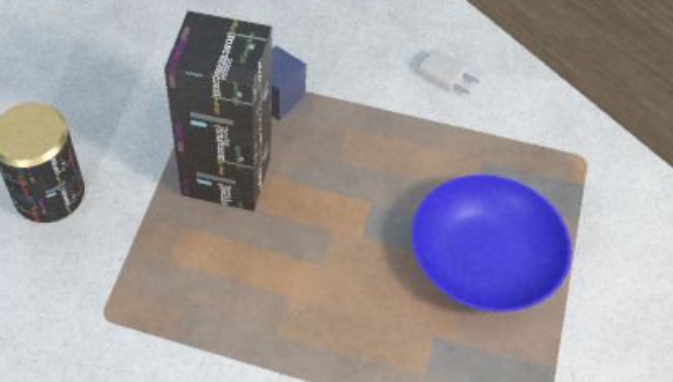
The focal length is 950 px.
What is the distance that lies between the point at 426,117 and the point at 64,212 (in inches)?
15.42

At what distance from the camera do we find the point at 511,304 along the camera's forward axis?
890 millimetres

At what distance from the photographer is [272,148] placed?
98.9cm

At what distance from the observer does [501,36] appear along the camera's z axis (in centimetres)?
109.1

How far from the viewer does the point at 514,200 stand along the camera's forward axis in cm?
94.9

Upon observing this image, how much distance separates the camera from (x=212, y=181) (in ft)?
3.000

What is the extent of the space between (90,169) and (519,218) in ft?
1.420

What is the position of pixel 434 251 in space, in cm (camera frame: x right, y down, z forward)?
(9.3, 5.8, 92.7)

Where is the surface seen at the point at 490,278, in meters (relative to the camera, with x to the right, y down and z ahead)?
(0.143, 0.083, 0.919)

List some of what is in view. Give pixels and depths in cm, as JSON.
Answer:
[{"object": "can", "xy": [38, 161], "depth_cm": 83.5}, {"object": "box", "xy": [221, 108], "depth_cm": 81.1}, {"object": "charger", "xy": [444, 72], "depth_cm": 103.4}, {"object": "bowl", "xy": [491, 243], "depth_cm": 94.1}]

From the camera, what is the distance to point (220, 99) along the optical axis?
0.802m

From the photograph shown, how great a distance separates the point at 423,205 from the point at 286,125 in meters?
0.179

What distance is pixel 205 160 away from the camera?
88.5cm

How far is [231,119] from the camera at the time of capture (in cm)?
82.2
